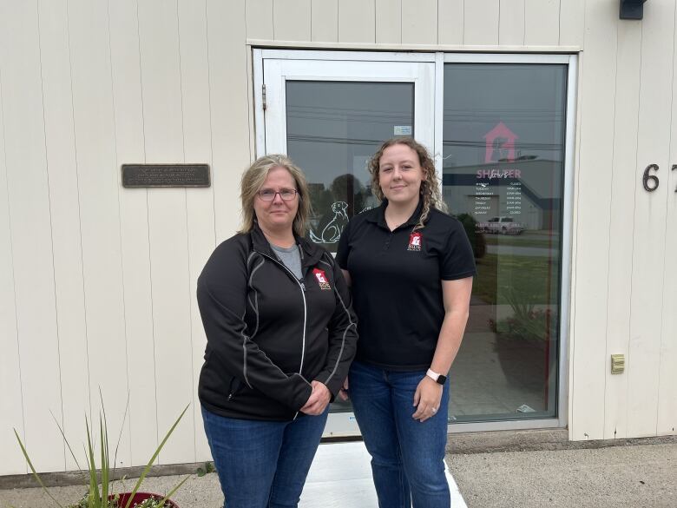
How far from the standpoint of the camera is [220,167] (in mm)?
2754

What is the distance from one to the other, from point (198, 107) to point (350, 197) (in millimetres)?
1061

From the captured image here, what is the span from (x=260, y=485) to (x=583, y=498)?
199cm

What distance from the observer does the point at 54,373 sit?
2.76 metres

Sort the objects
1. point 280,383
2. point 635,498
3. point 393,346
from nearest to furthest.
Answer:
point 280,383 < point 393,346 < point 635,498

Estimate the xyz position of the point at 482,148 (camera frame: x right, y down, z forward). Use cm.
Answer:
(95, -70, 305)

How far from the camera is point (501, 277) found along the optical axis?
3182 millimetres

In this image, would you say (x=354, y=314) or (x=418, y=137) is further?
(x=418, y=137)

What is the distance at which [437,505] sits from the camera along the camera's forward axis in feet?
5.78

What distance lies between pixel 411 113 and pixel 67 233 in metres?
2.21

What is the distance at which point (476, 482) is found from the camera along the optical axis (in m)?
2.77

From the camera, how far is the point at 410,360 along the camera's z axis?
1791mm

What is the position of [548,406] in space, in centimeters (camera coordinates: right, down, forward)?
(147, 107, 324)

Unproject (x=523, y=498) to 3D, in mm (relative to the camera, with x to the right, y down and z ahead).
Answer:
(1043, 1378, 2600)

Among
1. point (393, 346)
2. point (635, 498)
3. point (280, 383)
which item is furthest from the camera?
point (635, 498)

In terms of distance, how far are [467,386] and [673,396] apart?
140 centimetres

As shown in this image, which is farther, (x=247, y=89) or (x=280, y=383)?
(x=247, y=89)

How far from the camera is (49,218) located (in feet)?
8.79

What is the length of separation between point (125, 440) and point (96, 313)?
81 cm

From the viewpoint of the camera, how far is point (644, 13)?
293cm

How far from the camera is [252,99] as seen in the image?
276 cm

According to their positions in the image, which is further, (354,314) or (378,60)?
(378,60)

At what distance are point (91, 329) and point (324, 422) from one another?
5.66 feet
